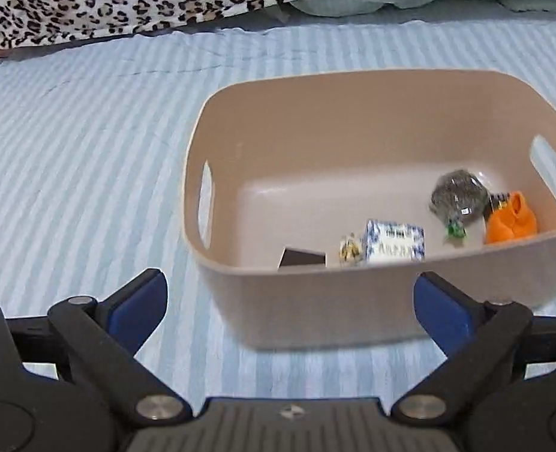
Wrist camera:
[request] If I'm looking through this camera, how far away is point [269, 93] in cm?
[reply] about 37.4 centimetres
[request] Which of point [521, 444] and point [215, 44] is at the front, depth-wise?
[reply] point [521, 444]
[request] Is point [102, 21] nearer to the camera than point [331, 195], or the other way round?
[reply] point [331, 195]
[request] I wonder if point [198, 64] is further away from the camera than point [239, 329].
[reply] yep
